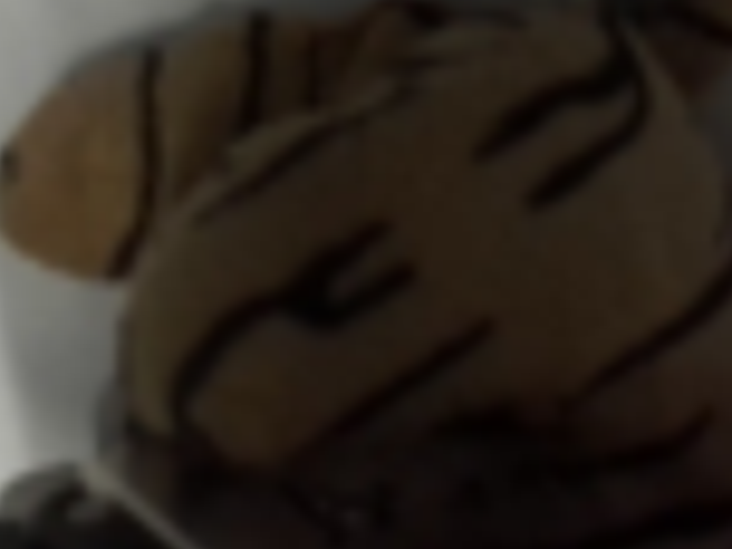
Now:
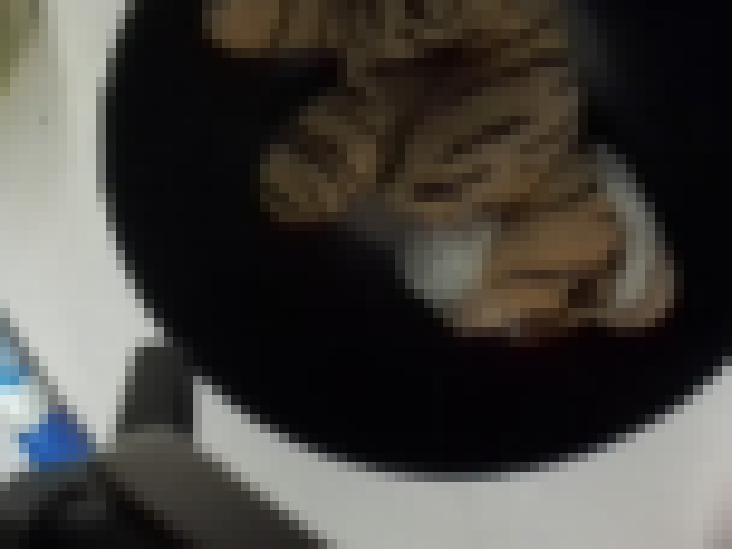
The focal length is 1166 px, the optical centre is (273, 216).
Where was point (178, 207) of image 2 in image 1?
out of view
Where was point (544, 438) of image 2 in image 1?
out of view
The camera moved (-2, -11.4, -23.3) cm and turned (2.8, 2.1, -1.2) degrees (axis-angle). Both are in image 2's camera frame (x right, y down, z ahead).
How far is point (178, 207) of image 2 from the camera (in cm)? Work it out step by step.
Same point in image 1: out of view, so can't triangulate
Depth ≈ 31.5 cm
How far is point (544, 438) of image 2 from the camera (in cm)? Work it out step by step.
Same point in image 1: out of view, so can't triangulate
Depth ≈ 31.2 cm
